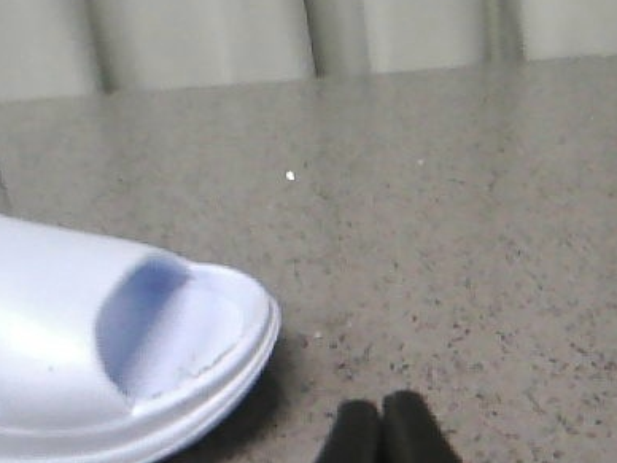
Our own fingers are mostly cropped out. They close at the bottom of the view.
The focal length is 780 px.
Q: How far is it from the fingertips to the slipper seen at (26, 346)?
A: ~14.3 centimetres
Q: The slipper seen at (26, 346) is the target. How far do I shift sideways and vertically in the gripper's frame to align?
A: left: 9.9 centimetres, then down: 3.3 centimetres
